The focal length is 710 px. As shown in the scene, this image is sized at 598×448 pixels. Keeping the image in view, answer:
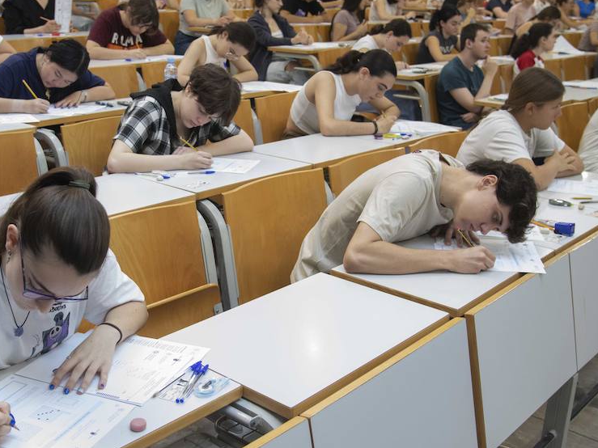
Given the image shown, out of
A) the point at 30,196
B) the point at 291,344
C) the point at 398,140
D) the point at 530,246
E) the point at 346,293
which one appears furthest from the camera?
the point at 398,140

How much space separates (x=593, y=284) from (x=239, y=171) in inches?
51.9

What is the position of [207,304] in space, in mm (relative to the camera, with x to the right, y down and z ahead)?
(-294, 257, 2255)

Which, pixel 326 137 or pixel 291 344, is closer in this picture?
pixel 291 344

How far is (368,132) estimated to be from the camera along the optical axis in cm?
354

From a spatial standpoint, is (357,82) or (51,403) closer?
(51,403)

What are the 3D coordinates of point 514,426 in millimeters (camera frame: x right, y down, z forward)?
(537, 508, 1829)

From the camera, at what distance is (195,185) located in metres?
2.55

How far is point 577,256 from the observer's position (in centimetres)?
216

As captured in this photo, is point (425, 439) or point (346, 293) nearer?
point (425, 439)

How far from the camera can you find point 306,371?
1405mm

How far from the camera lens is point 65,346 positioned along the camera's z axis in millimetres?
1452

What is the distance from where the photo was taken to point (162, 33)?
5394mm

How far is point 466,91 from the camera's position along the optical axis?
4.97 meters

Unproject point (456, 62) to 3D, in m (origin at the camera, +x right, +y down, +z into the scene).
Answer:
(1.09, -1.13, 5.02)

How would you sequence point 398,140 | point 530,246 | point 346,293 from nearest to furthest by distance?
1. point 346,293
2. point 530,246
3. point 398,140

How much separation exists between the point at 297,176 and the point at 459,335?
1.06m

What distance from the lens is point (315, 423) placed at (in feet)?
4.15

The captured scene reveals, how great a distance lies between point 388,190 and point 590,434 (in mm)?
1285

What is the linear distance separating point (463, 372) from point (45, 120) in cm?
231

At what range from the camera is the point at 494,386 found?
1.74 metres

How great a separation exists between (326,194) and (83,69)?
1454 mm

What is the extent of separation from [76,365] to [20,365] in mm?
151
